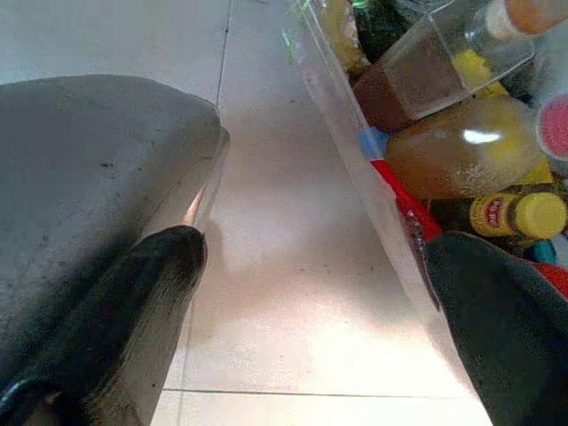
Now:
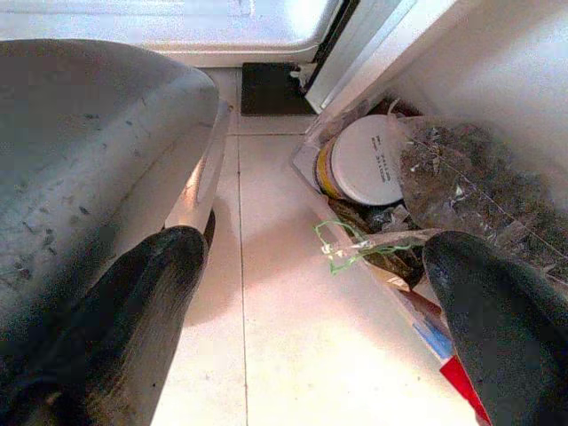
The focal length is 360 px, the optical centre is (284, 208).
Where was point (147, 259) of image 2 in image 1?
on the gripper
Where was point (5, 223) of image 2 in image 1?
moved
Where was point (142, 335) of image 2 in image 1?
on the gripper
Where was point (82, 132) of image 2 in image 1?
moved
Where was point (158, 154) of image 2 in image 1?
moved
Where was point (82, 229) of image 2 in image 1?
moved
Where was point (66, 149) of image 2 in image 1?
moved
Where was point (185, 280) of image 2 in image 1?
on the gripper
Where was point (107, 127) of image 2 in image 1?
moved
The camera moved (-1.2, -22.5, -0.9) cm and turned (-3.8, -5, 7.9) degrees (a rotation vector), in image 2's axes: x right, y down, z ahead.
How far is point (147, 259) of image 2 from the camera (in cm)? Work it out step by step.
Match in image 1: it moves with the camera, so can't triangulate
Depth ≈ 7.3 cm
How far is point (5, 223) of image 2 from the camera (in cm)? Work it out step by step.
Match in image 1: it moved, so can't triangulate
Depth ≈ 7.1 cm
